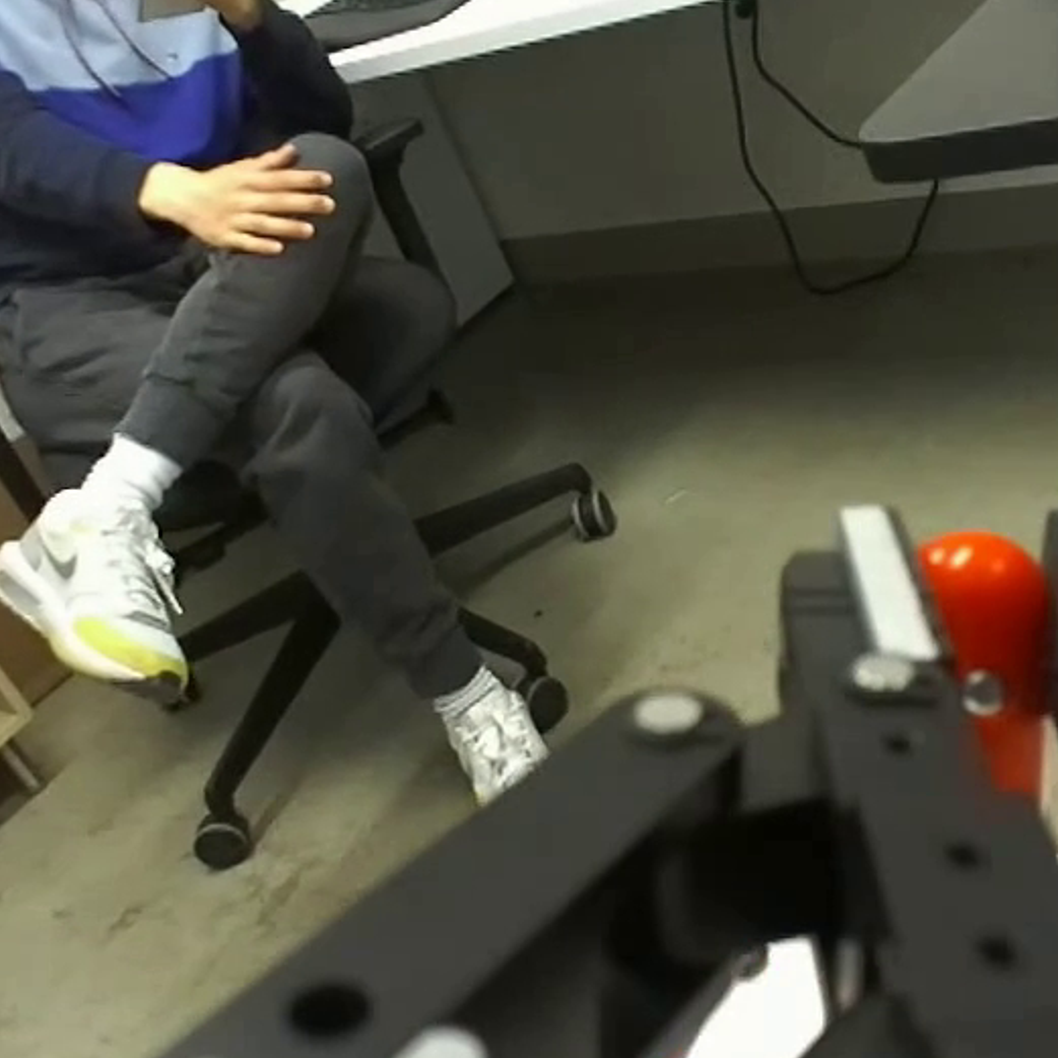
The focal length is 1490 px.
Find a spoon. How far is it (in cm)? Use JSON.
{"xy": [994, 616], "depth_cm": 16.0}
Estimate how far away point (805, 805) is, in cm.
12.1
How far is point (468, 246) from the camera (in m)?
3.17
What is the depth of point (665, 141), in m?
2.85
